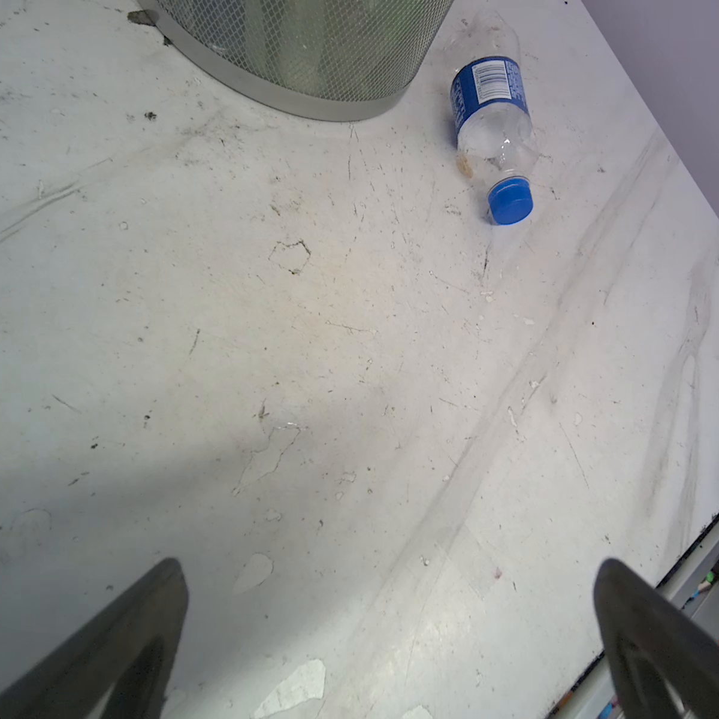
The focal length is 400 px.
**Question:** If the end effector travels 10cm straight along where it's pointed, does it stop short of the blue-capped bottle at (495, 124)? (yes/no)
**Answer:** Yes.

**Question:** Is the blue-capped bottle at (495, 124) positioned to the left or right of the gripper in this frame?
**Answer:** Right.

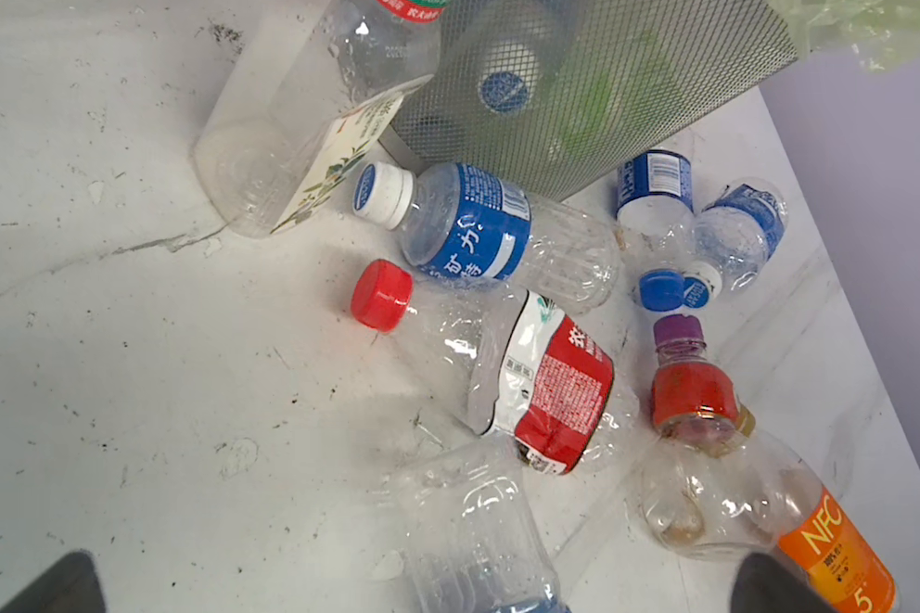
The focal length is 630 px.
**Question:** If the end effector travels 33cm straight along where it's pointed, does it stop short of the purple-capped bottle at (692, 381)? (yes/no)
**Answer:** No.

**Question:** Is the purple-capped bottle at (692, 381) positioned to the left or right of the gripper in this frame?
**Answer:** Right.

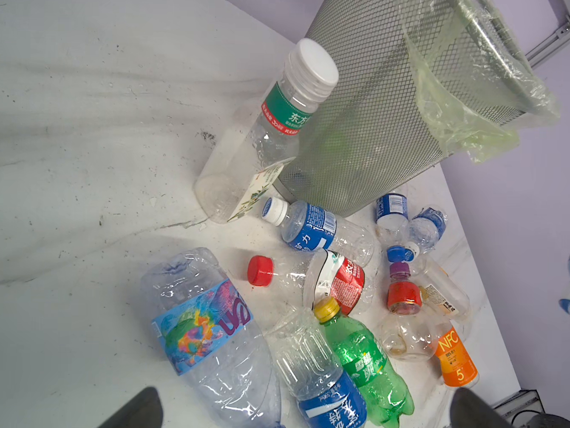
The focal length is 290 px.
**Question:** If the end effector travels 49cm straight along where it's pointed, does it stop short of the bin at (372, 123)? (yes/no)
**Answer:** No.

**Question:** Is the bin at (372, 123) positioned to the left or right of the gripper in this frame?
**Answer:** Right.

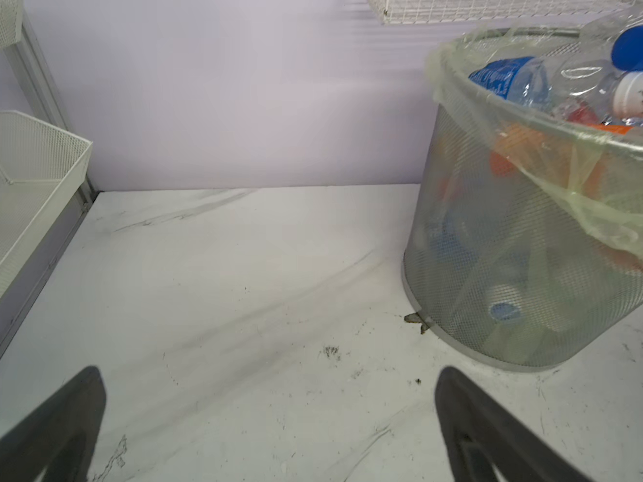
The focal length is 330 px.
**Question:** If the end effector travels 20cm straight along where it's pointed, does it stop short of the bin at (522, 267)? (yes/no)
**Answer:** No.

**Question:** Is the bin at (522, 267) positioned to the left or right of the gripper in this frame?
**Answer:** Right.

